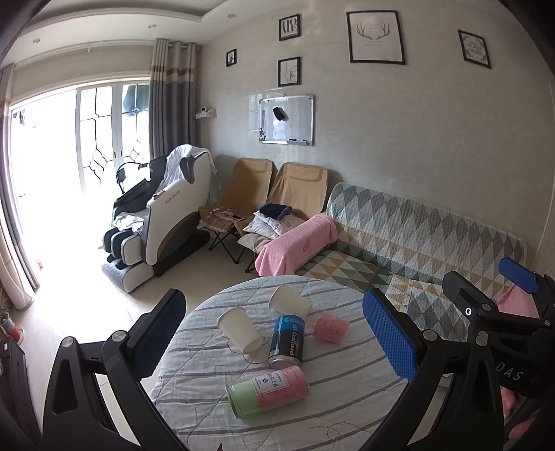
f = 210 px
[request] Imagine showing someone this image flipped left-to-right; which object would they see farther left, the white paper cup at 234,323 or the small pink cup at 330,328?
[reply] the small pink cup
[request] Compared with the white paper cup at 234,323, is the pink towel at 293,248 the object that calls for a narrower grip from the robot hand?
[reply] no
